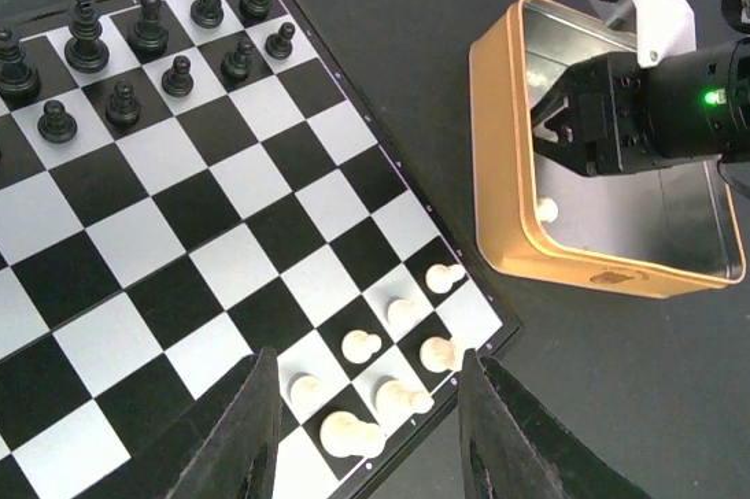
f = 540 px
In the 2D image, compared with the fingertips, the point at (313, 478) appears lower.
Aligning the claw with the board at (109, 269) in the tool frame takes 11.6 cm left and 5.8 cm down.
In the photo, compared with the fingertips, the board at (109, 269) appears higher.
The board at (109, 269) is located 17.9 cm from the end effector's fingertips.
